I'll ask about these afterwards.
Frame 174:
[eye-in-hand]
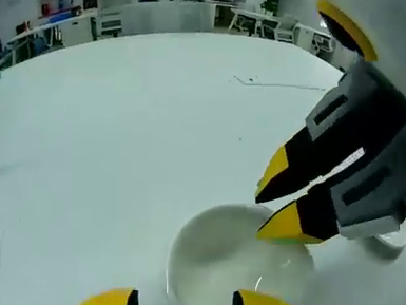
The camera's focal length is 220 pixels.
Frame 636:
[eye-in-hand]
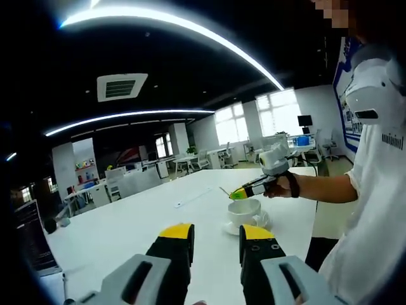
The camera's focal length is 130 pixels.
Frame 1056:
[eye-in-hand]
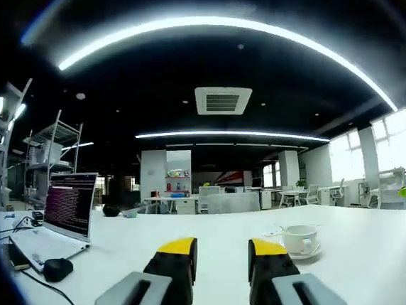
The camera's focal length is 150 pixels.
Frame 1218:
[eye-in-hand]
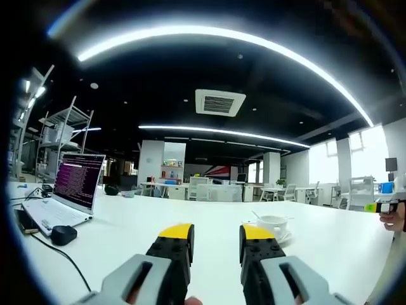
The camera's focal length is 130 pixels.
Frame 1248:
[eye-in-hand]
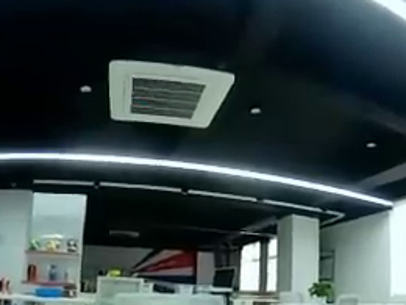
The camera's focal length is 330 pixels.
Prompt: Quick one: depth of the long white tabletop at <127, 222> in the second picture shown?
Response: around 49.9 centimeters

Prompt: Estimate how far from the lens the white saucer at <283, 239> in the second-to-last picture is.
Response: around 31.6 centimeters

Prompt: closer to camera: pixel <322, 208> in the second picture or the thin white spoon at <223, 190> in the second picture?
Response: the thin white spoon at <223, 190> in the second picture

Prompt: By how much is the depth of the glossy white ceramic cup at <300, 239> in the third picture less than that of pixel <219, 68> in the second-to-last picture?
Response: 151.5 centimeters

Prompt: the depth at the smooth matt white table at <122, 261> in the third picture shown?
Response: around 28.1 centimeters

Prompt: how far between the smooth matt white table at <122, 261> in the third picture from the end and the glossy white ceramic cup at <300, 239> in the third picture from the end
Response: around 46.3 centimeters

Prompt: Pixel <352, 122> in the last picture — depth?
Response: around 331.4 centimeters

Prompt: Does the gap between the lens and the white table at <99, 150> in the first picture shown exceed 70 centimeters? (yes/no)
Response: no

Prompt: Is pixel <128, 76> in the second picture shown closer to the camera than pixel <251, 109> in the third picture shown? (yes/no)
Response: yes

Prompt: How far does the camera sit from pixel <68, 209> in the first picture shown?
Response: around 20.7 centimeters

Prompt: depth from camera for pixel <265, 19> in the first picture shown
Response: around 342.2 centimeters

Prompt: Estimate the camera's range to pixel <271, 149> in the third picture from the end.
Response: around 574.8 centimeters

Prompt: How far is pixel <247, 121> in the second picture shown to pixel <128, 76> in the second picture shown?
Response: around 459.3 centimeters

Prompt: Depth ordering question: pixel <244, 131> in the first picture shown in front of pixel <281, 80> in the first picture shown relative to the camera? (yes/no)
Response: yes

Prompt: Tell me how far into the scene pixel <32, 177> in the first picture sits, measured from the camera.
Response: around 23.3 centimeters

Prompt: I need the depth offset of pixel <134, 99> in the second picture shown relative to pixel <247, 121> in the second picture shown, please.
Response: around -244.8 centimeters

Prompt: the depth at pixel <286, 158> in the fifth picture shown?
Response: around 427.1 centimeters

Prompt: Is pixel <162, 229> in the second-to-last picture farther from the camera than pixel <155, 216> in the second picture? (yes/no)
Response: no

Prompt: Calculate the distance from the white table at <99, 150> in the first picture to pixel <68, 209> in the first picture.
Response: around 10.0 centimeters

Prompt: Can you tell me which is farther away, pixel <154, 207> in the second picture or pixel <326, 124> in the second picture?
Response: pixel <326, 124> in the second picture

